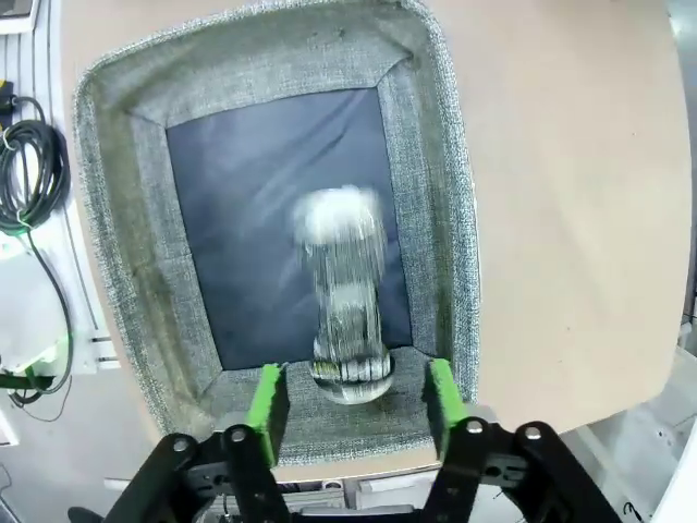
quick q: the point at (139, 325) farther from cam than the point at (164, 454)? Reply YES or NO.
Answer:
YES
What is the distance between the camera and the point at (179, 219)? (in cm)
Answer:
roughly 27.9 cm
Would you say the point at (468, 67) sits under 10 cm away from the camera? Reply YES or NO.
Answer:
NO
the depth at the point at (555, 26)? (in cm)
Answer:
roughly 25.3 cm
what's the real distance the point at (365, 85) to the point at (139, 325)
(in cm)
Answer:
roughly 22.7 cm
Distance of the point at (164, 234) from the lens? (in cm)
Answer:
roughly 27.8 cm
